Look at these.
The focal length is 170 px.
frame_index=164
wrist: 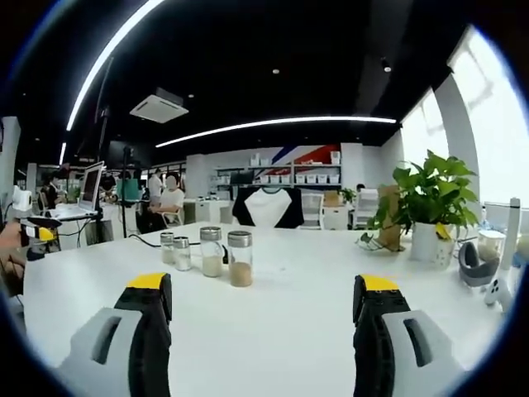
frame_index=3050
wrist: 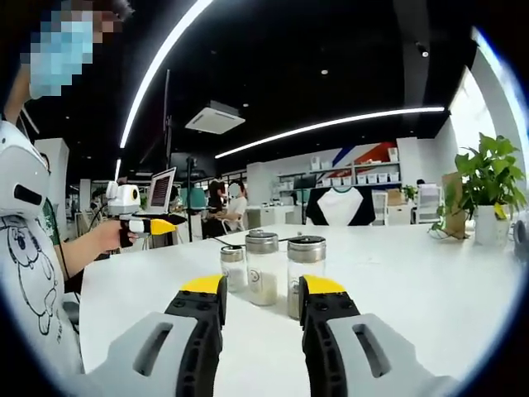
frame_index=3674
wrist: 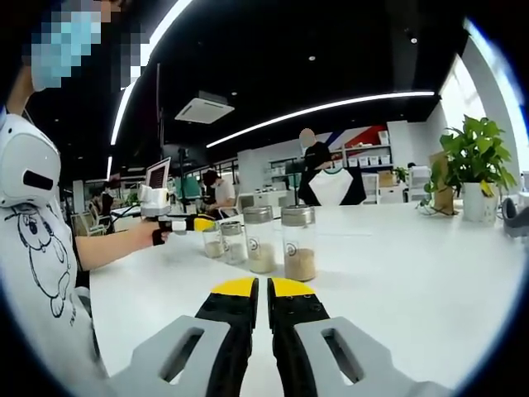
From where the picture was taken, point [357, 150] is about 434.1 cm away.
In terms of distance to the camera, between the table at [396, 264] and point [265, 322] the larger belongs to the table at [396, 264].
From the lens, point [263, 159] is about 547.7 cm away.
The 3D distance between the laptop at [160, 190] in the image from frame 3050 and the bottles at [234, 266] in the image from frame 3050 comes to 77.4 cm.
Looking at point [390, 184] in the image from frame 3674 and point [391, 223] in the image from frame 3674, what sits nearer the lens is point [391, 223] in the image from frame 3674.
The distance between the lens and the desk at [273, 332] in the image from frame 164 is 21.3 cm.
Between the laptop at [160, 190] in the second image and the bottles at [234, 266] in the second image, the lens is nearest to the bottles.
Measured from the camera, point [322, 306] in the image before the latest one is 6.9 cm away.
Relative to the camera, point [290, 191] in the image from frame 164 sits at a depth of 115.9 cm.
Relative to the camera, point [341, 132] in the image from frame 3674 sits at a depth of 470.4 cm.
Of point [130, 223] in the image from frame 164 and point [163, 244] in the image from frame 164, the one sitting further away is point [130, 223] in the image from frame 164.
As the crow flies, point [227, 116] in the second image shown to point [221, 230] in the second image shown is 209.5 cm.
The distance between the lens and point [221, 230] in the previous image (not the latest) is 252.5 cm.
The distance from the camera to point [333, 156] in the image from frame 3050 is 504.2 cm.
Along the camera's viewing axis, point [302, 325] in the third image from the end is 22.5 cm out.
